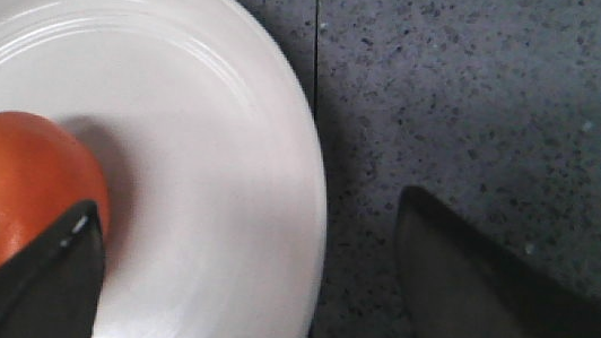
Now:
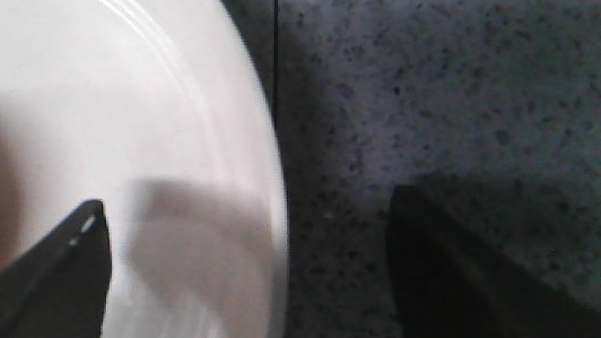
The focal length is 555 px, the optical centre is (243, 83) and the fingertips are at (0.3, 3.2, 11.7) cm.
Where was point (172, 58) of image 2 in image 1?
[245, 96]
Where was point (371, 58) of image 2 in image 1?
[382, 99]
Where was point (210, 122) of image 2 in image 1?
[271, 139]
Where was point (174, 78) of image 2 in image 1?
[246, 109]
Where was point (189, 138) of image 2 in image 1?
[255, 150]
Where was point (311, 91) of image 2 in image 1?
[339, 120]
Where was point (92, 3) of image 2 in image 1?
[187, 57]
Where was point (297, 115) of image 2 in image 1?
[330, 137]
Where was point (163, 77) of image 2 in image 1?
[238, 109]
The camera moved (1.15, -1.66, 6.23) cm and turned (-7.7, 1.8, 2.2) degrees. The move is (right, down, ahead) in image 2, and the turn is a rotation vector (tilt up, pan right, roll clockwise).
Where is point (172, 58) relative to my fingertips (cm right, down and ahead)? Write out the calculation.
Same point in image 1: (245, 96)
Lens distortion: small
Corrected for the turn = (245, 96) rotated by (7.7, -1.8, -2.2) degrees = (227, 21)
Disparity in x = 227 - 172 = 55 px
Pixels from centre = 227 - 243 = -16 px
Depth = (focal length * move right - pixels from centre * move ahead) / disparity = (555 * 1.15 - (-16) * 6.23) / 55 = (638.25 - (-99.68)) / 55 = 737.93 / 55 = 13.4 cm
Right of the camera = (x - centre x) * depth / focal length = (172 - 243) * 13.4 / 555 = -1.7 cm
Down from the camera = (y - centre y) * depth / focal length = (58 - 83) * 13.4 / 555 = -0.6 cm
From the fingertips = (right, down, depth) - fingertips = (-1.7, -0.6, 13.4) - (0.3, 3.2, 11.7) = (-2.0, -3.8, 1.7) cm
Is that point where the fingertips would close? no
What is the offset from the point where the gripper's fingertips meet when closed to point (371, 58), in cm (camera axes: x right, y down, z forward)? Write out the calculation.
Same point in image 1: (382, 99)
Lens distortion: small
Corrected for the turn = (382, 99) rotated by (7.7, -1.8, -2.2) degrees = (363, 19)
Disparity in y = 19 - 58 = -39 px
Pixels from centre = 19 - 83 = -64 px
Depth = (focal length * move down - pixels from centre * move ahead) / disparity = (555 * (-1.66) - (-64) * 6.23) / (-39) = (-921.3 - (-398.72)) / (-39) = -522.58 / (-39) = 13.4 cm
Right of the camera = (x - centre x) * depth / focal length = (371 - 243) * 13.4 / 555 = 3.1 cm
Down from the camera = (y - centre y) * depth / focal length = (58 - 83) * 13.4 / 555 = -0.6 cm
From the fingertips = (right, down, depth) - fingertips = (3.1, -0.6, 13.4) - (0.3, 3.2, 11.7) = (2.8, -3.8, 1.7) cm
Is that point where the fingertips would close? no
